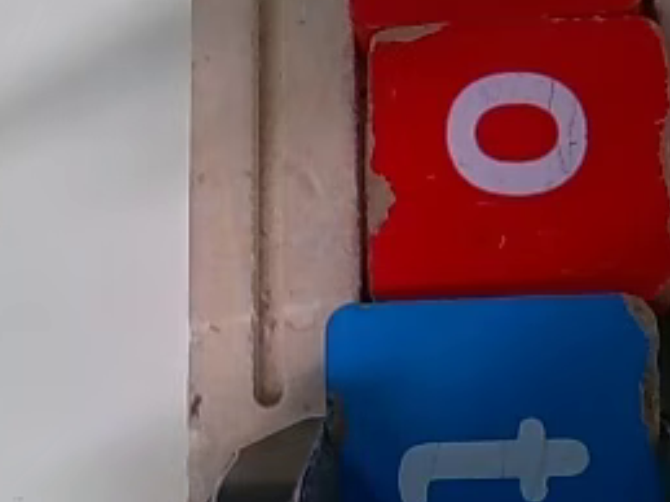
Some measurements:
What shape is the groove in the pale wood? It is a long, narrow, straight slot with a rounded end.
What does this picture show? It shows worn red and blue lettered blocks beside a pale wooden piece with a groove in it, with a plain pale surface on the left and part of a dark gripper at the bottom.
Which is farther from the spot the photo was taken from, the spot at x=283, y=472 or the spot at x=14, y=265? The spot at x=14, y=265
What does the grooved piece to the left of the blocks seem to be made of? It seems to be made of light-coloured wood.
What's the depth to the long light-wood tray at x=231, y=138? 124 mm
